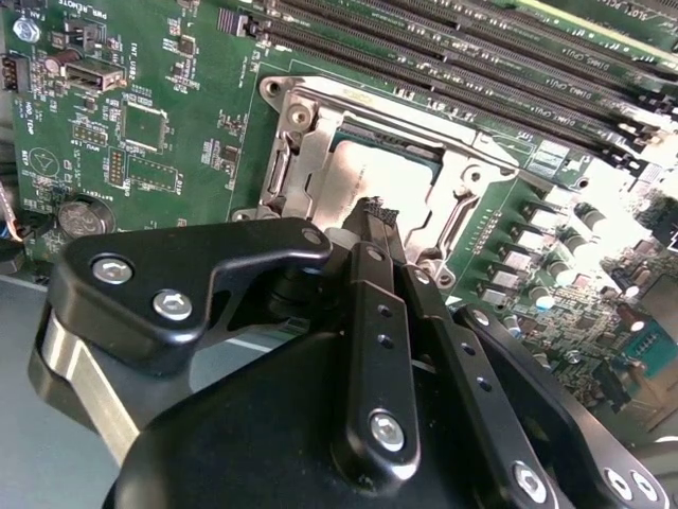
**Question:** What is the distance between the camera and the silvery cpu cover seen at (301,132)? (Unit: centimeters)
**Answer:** About 15.5 cm

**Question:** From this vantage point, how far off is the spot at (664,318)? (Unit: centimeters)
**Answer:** About 17.8 cm

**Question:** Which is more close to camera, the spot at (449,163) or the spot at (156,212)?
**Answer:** The spot at (449,163)

